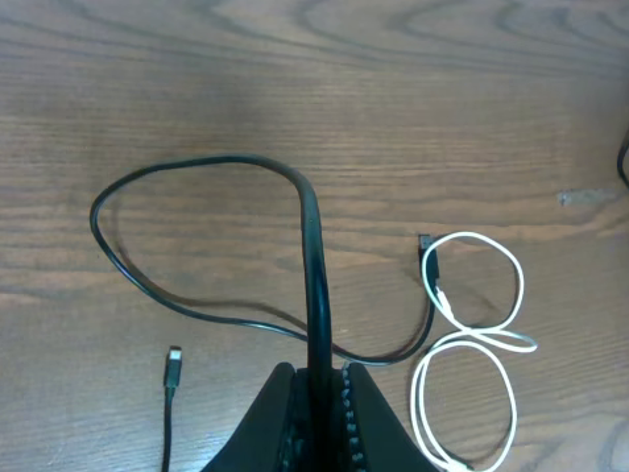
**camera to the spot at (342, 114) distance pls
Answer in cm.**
39.6 centimetres

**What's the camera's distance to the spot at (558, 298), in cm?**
41.3 centimetres

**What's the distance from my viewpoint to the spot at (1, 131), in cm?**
31.6 centimetres

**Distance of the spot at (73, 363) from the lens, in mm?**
293 millimetres

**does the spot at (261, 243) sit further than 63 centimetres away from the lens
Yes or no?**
no

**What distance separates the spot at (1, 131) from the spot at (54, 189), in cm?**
5.8 centimetres

